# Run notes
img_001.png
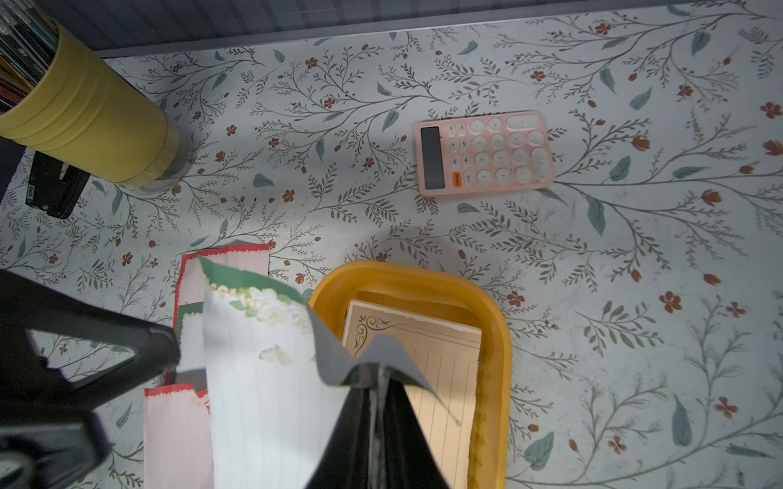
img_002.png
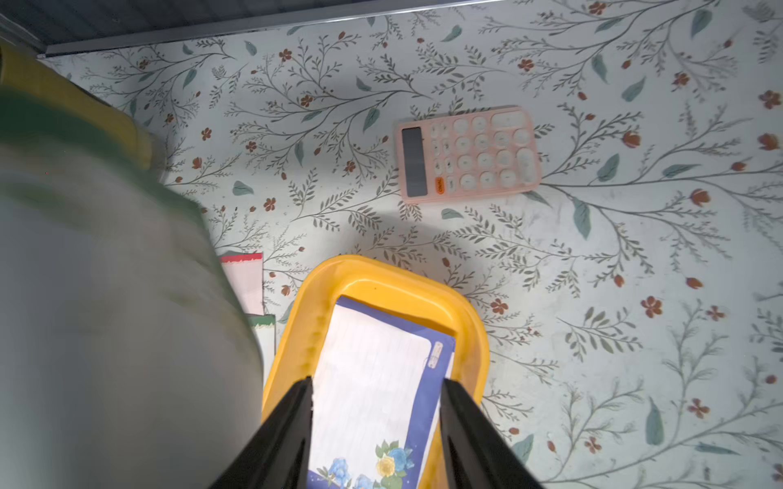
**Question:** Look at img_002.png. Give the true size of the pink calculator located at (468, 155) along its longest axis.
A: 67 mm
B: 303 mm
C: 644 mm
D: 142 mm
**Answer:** D

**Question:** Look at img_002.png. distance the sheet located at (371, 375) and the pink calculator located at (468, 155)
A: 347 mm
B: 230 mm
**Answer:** B

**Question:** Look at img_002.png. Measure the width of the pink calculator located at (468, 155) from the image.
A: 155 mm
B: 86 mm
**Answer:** B

